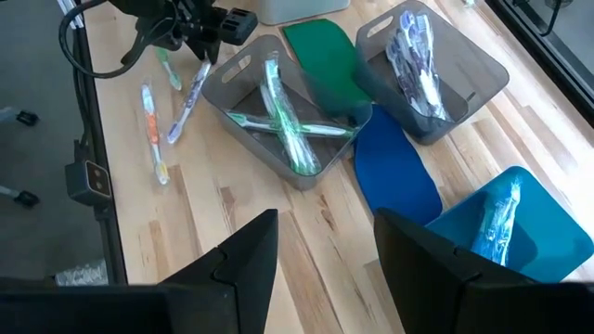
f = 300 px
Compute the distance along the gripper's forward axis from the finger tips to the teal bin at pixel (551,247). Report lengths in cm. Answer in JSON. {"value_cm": 22.9}
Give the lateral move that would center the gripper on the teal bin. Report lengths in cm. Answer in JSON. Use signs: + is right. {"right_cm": 31.0}
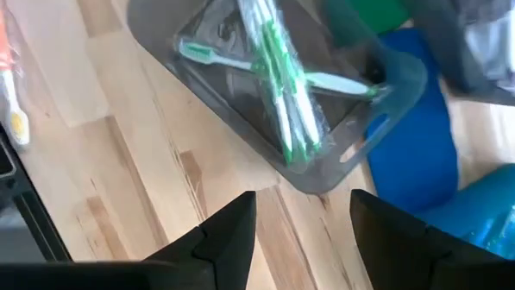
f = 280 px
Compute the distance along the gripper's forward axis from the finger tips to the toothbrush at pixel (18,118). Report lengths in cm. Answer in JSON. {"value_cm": 15.1}
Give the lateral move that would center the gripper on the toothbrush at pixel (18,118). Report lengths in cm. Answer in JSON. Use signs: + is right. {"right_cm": -25.1}
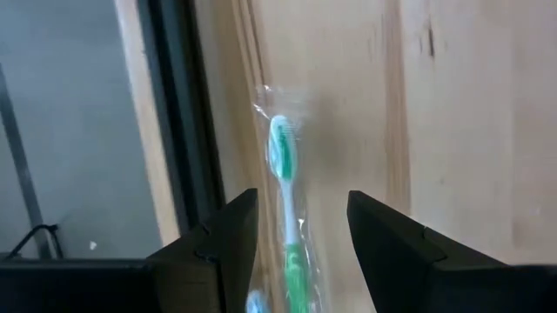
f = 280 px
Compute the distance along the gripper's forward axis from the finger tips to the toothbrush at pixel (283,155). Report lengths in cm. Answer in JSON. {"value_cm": 3.5}
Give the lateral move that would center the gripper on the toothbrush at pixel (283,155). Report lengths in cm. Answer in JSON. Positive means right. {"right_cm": -0.9}
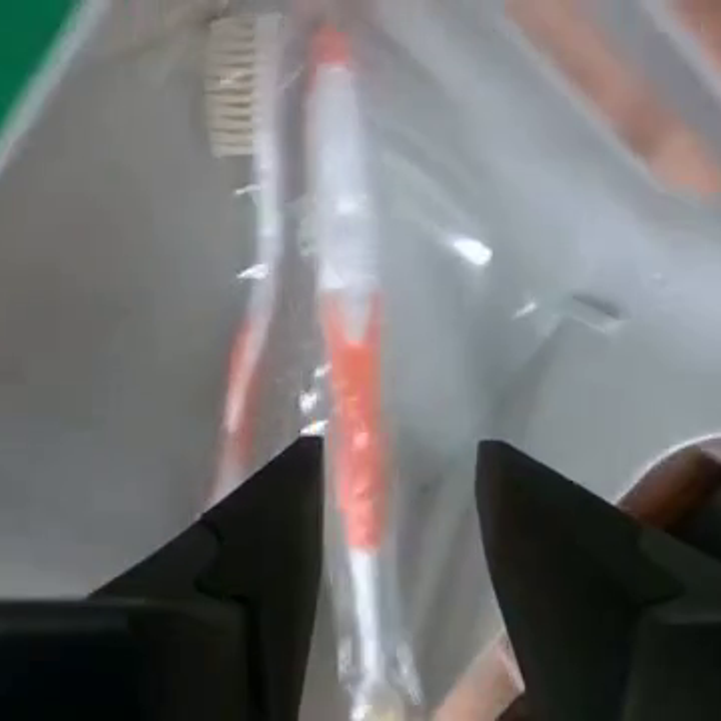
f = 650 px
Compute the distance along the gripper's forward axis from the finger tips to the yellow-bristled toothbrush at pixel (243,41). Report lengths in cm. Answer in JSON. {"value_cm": 6.3}
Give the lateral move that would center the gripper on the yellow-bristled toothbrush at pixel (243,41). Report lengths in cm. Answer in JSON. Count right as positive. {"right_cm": -3.5}
